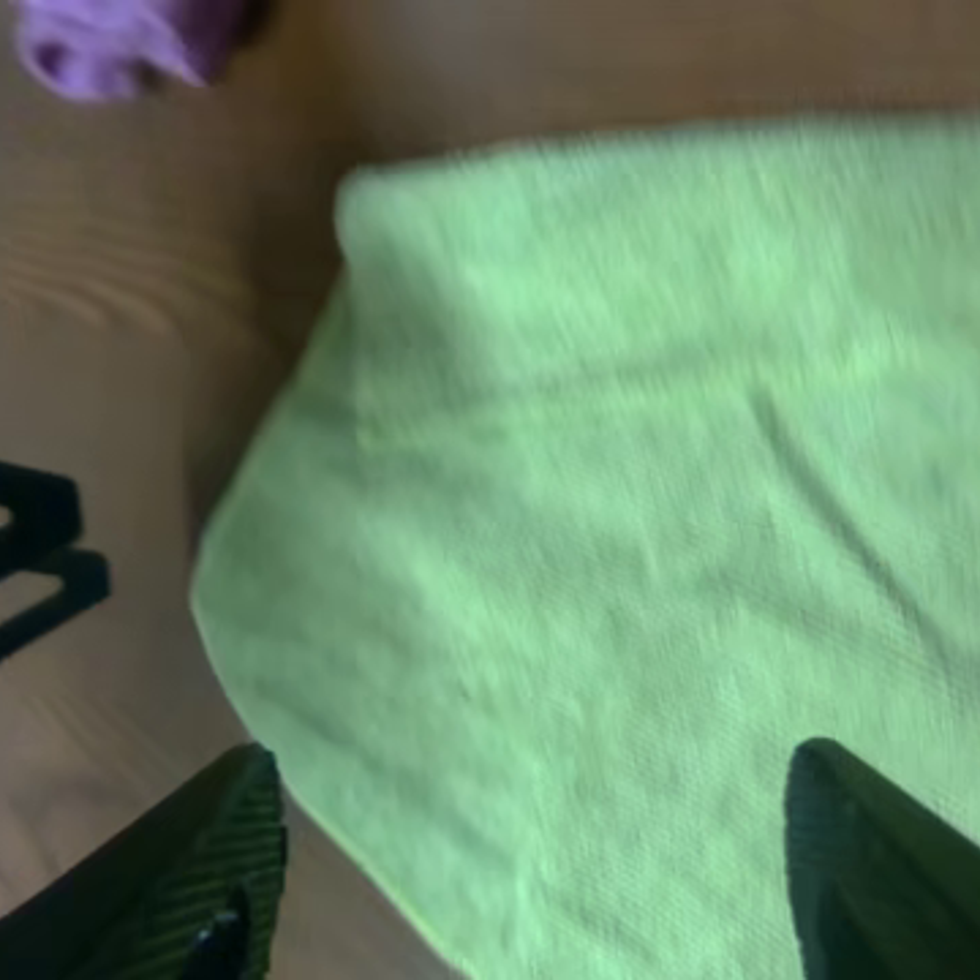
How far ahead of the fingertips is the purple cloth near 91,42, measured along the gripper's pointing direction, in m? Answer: about 0.347 m
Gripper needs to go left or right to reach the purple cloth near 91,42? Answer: left
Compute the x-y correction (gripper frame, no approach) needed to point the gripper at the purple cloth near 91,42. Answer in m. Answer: 0.188 m to the left / 0.089 m up
